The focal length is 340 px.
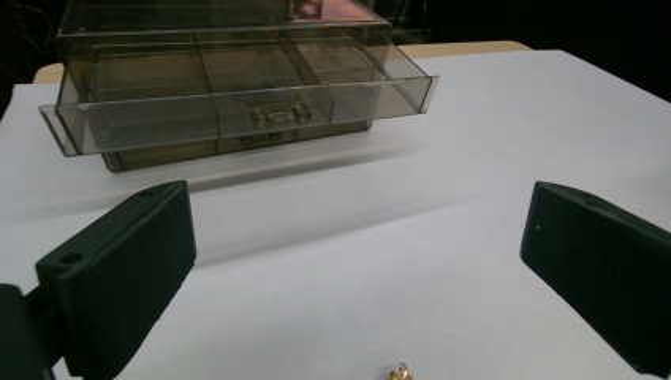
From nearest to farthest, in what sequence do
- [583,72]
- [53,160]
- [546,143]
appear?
[53,160] < [546,143] < [583,72]

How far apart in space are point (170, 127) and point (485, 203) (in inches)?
9.77

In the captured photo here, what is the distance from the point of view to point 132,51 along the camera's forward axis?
0.223 metres

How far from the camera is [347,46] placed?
0.942 ft

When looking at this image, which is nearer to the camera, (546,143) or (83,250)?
(83,250)

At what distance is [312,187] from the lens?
11.08 inches

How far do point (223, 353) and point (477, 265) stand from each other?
0.581 feet

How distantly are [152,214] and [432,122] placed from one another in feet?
1.131

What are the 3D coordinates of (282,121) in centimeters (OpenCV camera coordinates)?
(-3.2, -4.2, 20.7)

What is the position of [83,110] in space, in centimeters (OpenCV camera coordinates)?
(-12.2, -3.9, 16.5)

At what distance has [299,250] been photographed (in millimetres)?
237

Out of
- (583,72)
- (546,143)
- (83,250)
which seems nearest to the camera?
(83,250)

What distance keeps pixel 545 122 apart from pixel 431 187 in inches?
8.49

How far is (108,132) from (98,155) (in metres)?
0.122

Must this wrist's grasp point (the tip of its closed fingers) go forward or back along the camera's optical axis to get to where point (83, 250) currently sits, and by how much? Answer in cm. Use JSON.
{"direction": "back", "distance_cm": 5.2}

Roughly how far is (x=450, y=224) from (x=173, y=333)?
0.205 metres

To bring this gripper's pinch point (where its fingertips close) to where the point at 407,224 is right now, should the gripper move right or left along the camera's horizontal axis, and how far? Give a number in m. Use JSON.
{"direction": "right", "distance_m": 0.046}

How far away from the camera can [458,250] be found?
254 mm

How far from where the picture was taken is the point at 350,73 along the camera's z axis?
29.2 cm

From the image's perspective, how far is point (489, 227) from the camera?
275mm

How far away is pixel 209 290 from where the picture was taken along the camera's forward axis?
0.208m

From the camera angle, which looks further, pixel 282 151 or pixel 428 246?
pixel 282 151

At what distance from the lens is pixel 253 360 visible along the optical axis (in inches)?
7.22

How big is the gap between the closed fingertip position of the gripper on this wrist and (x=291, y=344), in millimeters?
121

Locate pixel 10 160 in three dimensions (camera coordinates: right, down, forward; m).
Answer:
(-0.248, -0.023, 0.260)

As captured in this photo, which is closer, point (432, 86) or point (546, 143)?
point (432, 86)

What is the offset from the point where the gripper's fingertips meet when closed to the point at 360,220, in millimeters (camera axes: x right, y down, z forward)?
(9, 21, 151)
